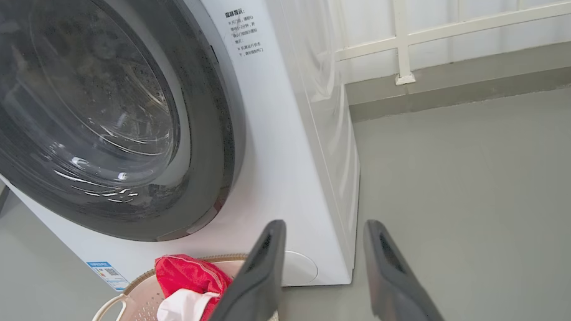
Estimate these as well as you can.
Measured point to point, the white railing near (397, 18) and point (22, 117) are 103 cm apart.
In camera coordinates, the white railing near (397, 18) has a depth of 103 cm.
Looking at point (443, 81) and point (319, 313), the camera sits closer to point (319, 313).
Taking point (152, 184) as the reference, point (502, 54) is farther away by 60 cm.
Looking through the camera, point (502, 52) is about 110 cm away.
